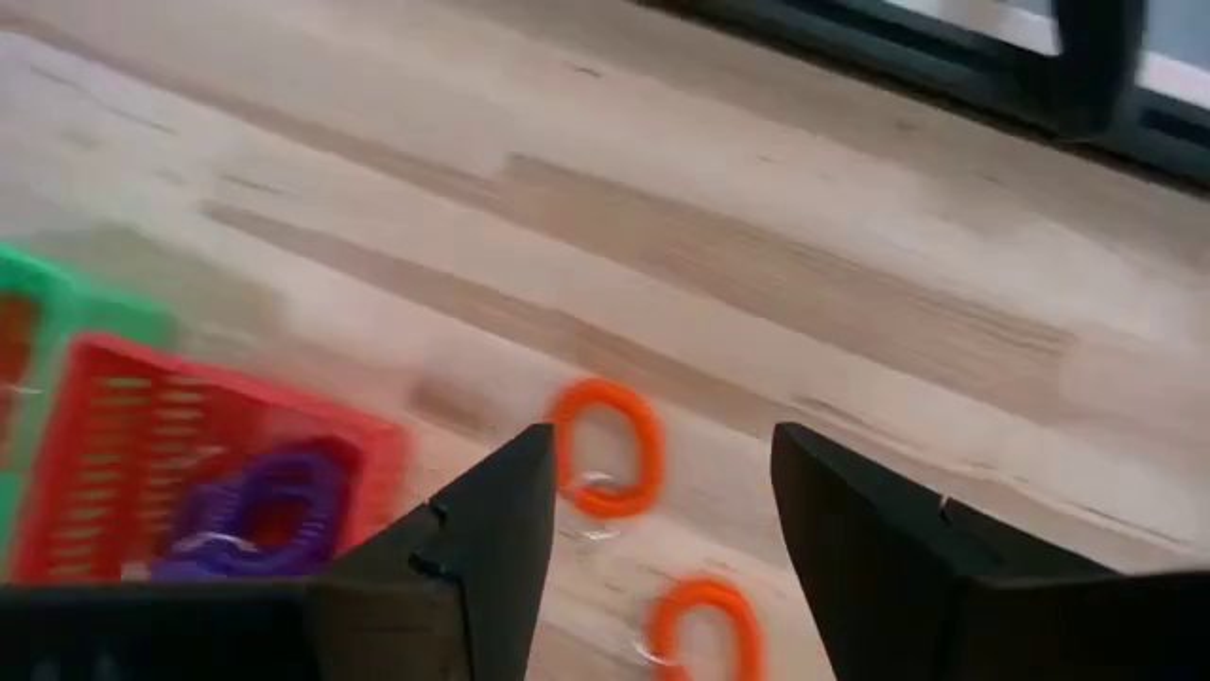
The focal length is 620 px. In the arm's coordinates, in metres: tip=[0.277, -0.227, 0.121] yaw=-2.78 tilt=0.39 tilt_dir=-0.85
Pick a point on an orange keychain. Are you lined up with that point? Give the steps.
Orange keychain: pixel (602, 504)
Going straight down, the gripper lands at: (689, 395)
Error right in the image ~ -0.034 m
Error up in the image ~ -0.043 m
Image right, in the arm's axes = (cos(yaw), sin(yaw)) = (cos(-2.78), sin(-2.78)) = (-0.935, -0.354)
Image up, in the arm's axes = (-sin(yaw), cos(yaw)) = (0.354, -0.935)
Move = error right * image right + error up * image up = -0.034 * (-0.935, -0.354) + (-0.043) * (0.354, -0.935) = (0.017, 0.052) m
New position = tip + move = (0.277, -0.227) + (0.017, 0.052) = (0.294, -0.175) m
Distance to move = sqrt(0.017**2 + 0.052**2) = 0.055 m
Lined up (within 0.02 m)? 0.055 >= 0.02, so no
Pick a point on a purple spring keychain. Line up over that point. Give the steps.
Purple spring keychain: pixel (295, 473)
Going straight down, the gripper lands at: (689, 395)
Error right in the image ~ -0.157 m
Error up in the image ~ -0.034 m
Image right, in the arm's axes = (cos(yaw), sin(yaw)) = (cos(-2.78), sin(-2.78)) = (-0.935, -0.354)
Image up, in the arm's axes = (-sin(yaw), cos(yaw)) = (0.354, -0.935)
Move = error right * image right + error up * image up = -0.157 * (-0.935, -0.354) + (-0.034) * (0.354, -0.935) = (0.135, 0.087) m
New position = tip + move = (0.277, -0.227) + (0.135, 0.087) = (0.412, -0.140) m
Distance to move = sqrt(0.135**2 + 0.087**2) = 0.161 m
Lined up before moving (within 0.02 m)? 0.161 >= 0.02, so no
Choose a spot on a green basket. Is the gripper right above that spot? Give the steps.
Green basket: pixel (72, 305)
Going straight down, the gripper lands at: (689, 395)
Error right in the image ~ -0.248 m
Error up in the image ~ 0.034 m
Image right, in the arm's axes = (cos(yaw), sin(yaw)) = (cos(-2.78), sin(-2.78)) = (-0.935, -0.354)
Image up, in the arm's axes = (-sin(yaw), cos(yaw)) = (0.354, -0.935)
Move = error right * image right + error up * image up = -0.248 * (-0.935, -0.354) + 0.034 * (0.354, -0.935) = (0.244, 0.056) m
New position = tip + move = (0.277, -0.227) + (0.244, 0.056) = (0.521, -0.171) m
Distance to move = sqrt(0.244**2 + 0.056**2) = 0.250 m
Lined up (within 0.02 m)? 0.250 >= 0.02, so no
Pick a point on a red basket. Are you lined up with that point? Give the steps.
Red basket: pixel (161, 419)
Going straight down, the gripper lands at: (689, 395)
Error right in the image ~ -0.206 m
Error up in the image ~ -0.011 m
Image right, in the arm's axes = (cos(yaw), sin(yaw)) = (cos(-2.78), sin(-2.78)) = (-0.935, -0.354)
Image up, in the arm's axes = (-sin(yaw), cos(yaw)) = (0.354, -0.935)
Move = error right * image right + error up * image up = -0.206 * (-0.935, -0.354) + (-0.011) * (0.354, -0.935) = (0.189, 0.083) m
New position = tip + move = (0.277, -0.227) + (0.189, 0.083) = (0.466, -0.144) m
Distance to move = sqrt(0.189**2 + 0.083**2) = 0.206 m
Lined up (within 0.02 m)? 0.206 >= 0.02, so no
